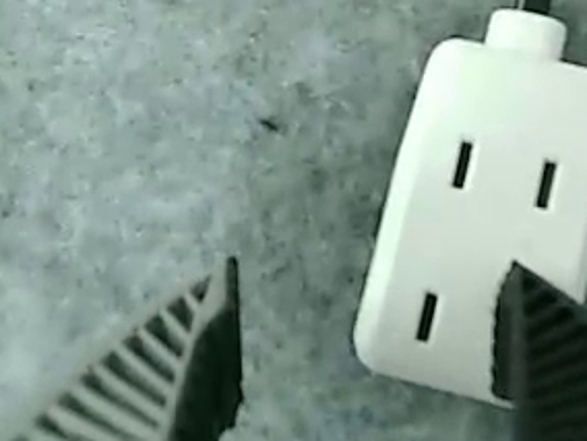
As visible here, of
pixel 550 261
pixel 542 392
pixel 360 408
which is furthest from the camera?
pixel 360 408

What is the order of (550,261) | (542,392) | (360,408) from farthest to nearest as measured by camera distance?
(360,408)
(550,261)
(542,392)

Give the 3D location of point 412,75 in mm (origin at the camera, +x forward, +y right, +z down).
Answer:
(152, 20, -24)

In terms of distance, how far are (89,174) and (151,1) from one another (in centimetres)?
3.1

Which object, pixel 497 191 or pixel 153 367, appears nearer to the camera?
pixel 153 367

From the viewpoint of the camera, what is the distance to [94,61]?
159 millimetres

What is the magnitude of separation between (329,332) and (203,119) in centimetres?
4.1

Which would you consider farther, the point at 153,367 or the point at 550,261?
the point at 550,261

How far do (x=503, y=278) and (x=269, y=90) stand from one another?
51 millimetres

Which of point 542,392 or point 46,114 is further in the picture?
point 46,114

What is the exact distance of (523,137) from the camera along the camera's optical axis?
128 millimetres

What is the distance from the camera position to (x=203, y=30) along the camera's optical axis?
15.7 cm

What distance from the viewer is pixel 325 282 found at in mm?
153

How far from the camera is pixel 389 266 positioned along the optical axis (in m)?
0.133

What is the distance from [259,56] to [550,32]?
5.0cm

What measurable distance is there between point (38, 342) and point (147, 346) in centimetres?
5.8

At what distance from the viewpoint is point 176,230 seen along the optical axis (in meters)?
0.156

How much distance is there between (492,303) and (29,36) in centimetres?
9.0

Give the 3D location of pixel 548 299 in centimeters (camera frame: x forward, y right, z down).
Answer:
(11.6, 3.2, 1.0)

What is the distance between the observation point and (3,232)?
0.160 metres

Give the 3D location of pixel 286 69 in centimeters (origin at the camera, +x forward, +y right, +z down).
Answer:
(15.5, -0.1, -2.5)

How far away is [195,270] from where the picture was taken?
6.13 inches

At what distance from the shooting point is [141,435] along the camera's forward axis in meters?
0.093
